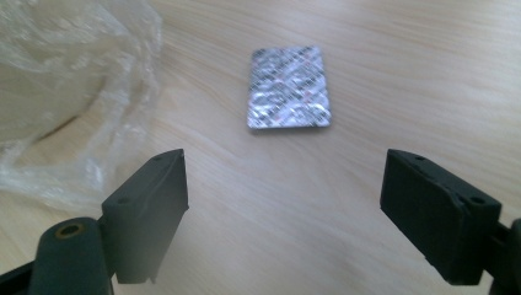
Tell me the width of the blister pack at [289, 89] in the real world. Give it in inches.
2.3

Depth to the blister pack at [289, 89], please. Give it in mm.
209

